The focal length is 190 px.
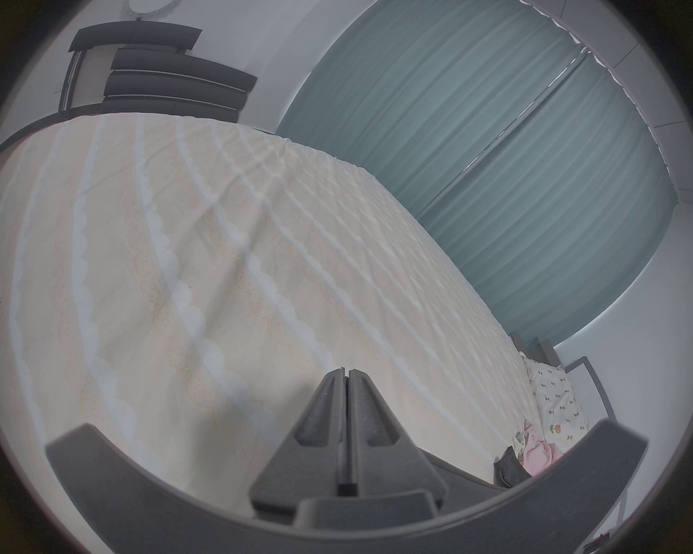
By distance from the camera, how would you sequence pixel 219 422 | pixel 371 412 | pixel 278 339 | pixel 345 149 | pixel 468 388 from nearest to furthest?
pixel 371 412, pixel 219 422, pixel 278 339, pixel 468 388, pixel 345 149

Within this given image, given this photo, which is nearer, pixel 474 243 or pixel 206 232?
pixel 206 232

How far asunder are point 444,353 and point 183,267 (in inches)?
15.50

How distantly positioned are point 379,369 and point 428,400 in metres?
0.096

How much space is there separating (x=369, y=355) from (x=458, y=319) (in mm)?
389

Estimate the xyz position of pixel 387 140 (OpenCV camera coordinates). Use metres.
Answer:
(0.316, -1.047, 1.215)

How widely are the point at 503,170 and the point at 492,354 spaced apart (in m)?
1.229

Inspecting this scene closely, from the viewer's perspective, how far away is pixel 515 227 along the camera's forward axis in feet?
3.343

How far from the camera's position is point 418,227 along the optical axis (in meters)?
0.901

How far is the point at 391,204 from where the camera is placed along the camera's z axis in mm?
829

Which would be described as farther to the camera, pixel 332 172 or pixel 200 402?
pixel 332 172

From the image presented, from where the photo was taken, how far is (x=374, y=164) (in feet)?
4.377

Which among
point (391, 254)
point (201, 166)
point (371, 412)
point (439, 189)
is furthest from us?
point (439, 189)

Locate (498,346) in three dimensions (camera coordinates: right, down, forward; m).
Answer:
(0.642, 0.288, 0.625)

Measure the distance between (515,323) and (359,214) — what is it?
1706 mm

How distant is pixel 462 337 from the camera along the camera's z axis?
41.0 cm

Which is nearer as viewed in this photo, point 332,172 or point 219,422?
point 219,422

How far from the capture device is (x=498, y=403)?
0.337 meters

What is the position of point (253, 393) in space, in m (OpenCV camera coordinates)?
(-0.065, 0.082, 0.112)

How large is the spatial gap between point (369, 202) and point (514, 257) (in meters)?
1.279

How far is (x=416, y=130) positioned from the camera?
109.5 centimetres

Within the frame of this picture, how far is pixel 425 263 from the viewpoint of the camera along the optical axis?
0.565 meters

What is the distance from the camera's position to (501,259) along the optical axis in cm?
114.0
